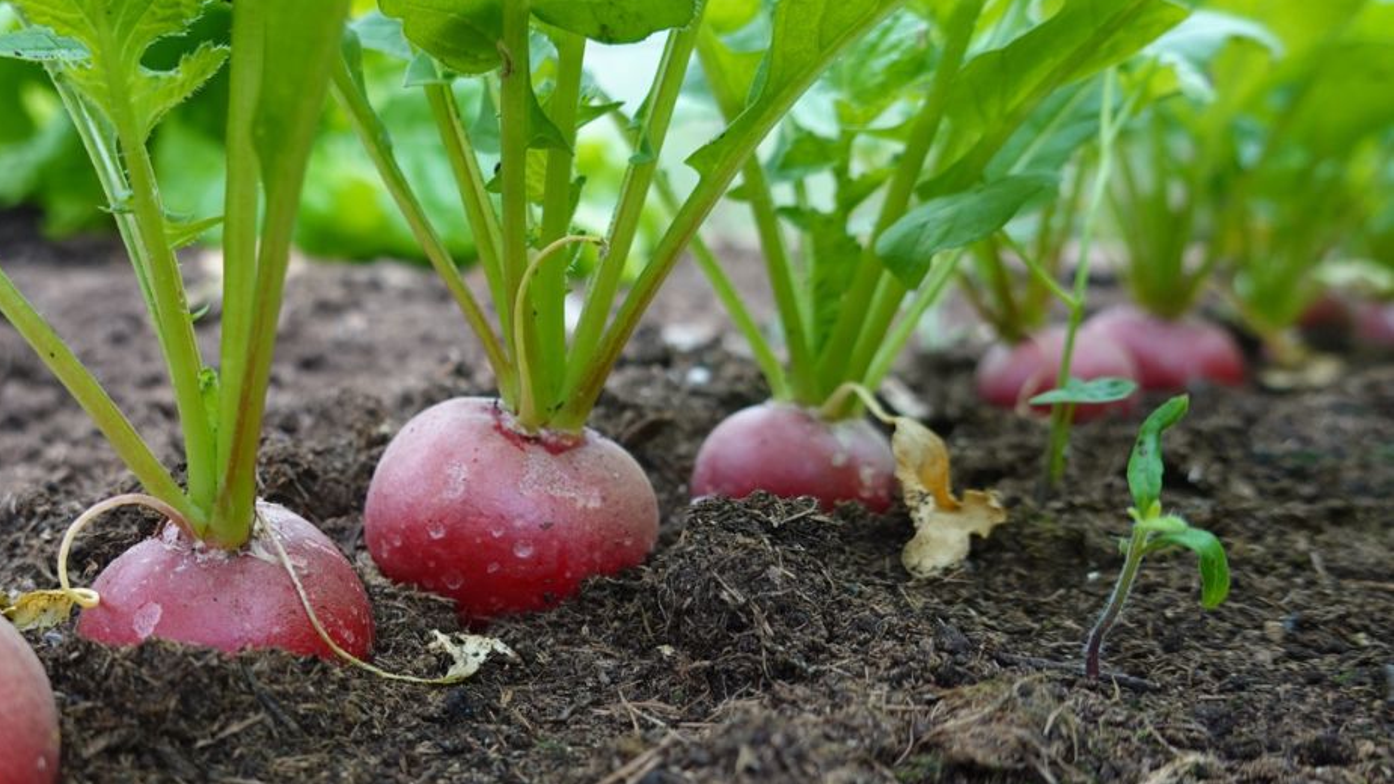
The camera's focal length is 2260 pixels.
Prompt: How long is the sprouting seedling leaf located at (1156, 532), as best you can tell?
A. 3.1 inches
B. 1.9 inches
C. 1.2 inches
Response: C. 1.2 inches

Prompt: Estimate the distance from the camera to the radish growing in soil located at (505, 510).
A. 10.1 inches
B. 5.5 inches
Response: A. 10.1 inches

Prompt: I need the length of the radish growing in soil located at (505, 510).
A. 1.3 inches
B. 5.4 inches
C. 2.7 inches
D. 0.6 inches
Response: A. 1.3 inches

Prompt: How far away from the viewer does the green stem located at (897, 196) sit?
A. 17.6 inches
B. 11.2 inches
C. 27.6 inches
Response: B. 11.2 inches

Prompt: In three-dimensional space, how far apart are the sprouting seedling leaf located at (1156, 532) and the radish growing in soil located at (505, 510)?
A. 14.2 inches
B. 8.3 inches
C. 4.8 inches
D. 2.8 inches
Response: D. 2.8 inches

Prompt: Distance between the green stem located at (897, 196) and the withered leaf fragment located at (938, 504) please
A. 3.1 inches
B. 1.6 inches
Response: B. 1.6 inches

Prompt: what depth is the withered leaf fragment located at (938, 504) at
A. 11.0 inches
B. 3.2 inches
C. 5.9 inches
D. 20.5 inches
Response: A. 11.0 inches

